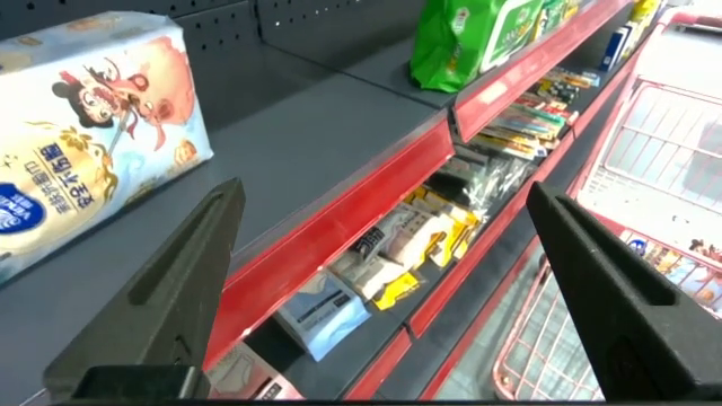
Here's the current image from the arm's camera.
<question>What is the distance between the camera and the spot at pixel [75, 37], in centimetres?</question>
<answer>The camera is 22.2 cm from the spot at pixel [75, 37].</answer>
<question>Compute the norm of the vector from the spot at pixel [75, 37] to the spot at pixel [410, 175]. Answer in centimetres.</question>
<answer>About 25.3 cm apart.</answer>
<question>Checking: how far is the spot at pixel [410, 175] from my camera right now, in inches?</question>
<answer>The spot at pixel [410, 175] sits about 13.0 in away.</answer>
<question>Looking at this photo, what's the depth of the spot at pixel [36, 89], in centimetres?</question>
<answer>Its depth is about 18.9 cm.</answer>
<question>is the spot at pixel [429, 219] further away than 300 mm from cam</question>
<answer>Yes</answer>
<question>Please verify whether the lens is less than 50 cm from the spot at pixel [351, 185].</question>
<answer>Yes</answer>
